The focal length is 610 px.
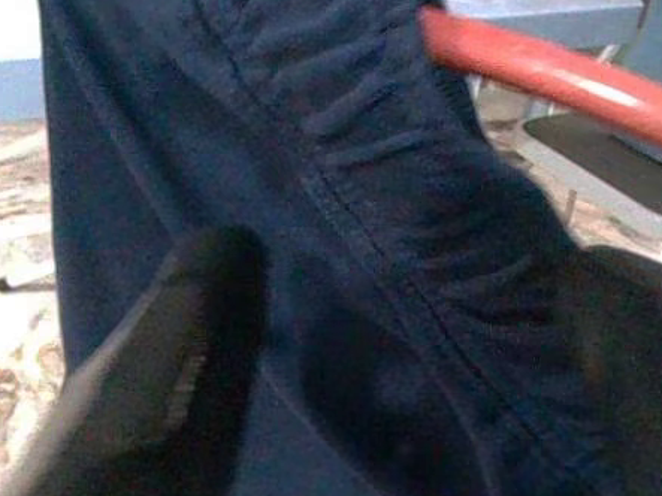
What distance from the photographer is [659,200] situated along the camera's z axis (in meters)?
0.939

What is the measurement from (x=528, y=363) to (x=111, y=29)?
0.299 feet

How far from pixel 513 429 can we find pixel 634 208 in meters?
0.947

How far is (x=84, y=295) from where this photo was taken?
0.460ft

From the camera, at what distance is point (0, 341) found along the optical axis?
1093mm

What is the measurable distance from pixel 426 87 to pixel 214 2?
1.47 inches

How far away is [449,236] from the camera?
91mm

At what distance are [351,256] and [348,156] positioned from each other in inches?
0.67

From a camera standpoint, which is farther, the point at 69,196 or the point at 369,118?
the point at 69,196

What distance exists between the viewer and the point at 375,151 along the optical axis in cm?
8.9

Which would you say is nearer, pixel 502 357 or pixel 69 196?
pixel 502 357

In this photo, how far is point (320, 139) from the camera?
9.3 centimetres

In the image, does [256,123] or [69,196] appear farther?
[69,196]

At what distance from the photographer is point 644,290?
0.076m

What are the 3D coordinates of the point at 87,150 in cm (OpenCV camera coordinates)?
(-4.9, -2.0, 12.5)

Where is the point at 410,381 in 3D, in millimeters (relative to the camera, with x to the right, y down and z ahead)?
(14, 24, 110)

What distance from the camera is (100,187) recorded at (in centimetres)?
12.8
